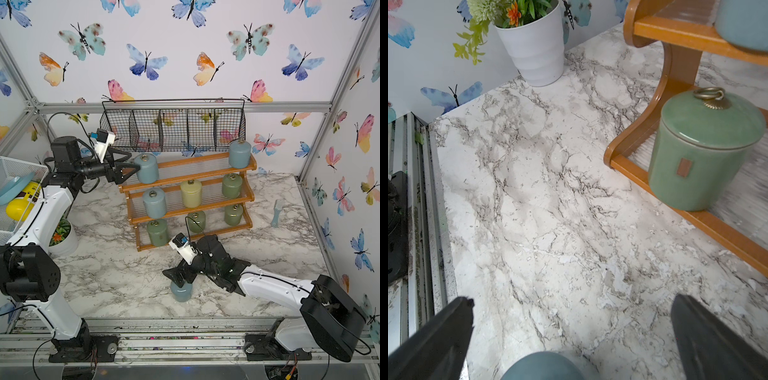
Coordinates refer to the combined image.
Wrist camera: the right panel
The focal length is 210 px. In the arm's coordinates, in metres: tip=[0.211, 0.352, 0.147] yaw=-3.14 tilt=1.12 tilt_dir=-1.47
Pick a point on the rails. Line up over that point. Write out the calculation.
Rails: at (419, 214)
Going straight down, the gripper lands at: (595, 337)
Gap right in the picture ≈ -0.273 m
Gap up in the picture ≈ 0.154 m
Picture right, in the arm's axes = (cos(yaw), sin(yaw)) = (cos(-3.14), sin(-3.14)) = (-1.000, -0.002)
Picture up, in the arm's axes = (-sin(yaw), cos(yaw)) = (0.002, -1.000)
Move = gap right × picture right + gap up × picture up = -0.273 × (-1.000, -0.002) + 0.154 × (0.002, -1.000) = (0.273, -0.153) m
New position = tip + move = (0.211, 0.352) + (0.273, -0.153) = (0.484, 0.199) m
Distance to move = √(0.273² + (-0.153)²) = 0.313 m
Lined up to begin with (within 0.02 m)? 0.313 ≥ 0.02, so no
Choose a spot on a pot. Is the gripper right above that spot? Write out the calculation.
Pot: at (535, 49)
Going straight down, the gripper lands at: (595, 337)
Gap right in the picture ≈ -0.075 m
Gap up in the picture ≈ 0.404 m
Picture right, in the arm's axes = (cos(yaw), sin(yaw)) = (cos(-3.14), sin(-3.14)) = (-1.000, -0.002)
Picture up, in the arm's axes = (-sin(yaw), cos(yaw)) = (0.002, -1.000)
Move = gap right × picture right + gap up × picture up = -0.075 × (-1.000, -0.002) + 0.404 × (0.002, -1.000) = (0.076, -0.404) m
New position = tip + move = (0.211, 0.352) + (0.076, -0.404) = (0.287, -0.052) m
Distance to move = √(0.076² + (-0.404)²) = 0.411 m
Lined up (within 0.02 m)? 0.411 ≥ 0.02, so no
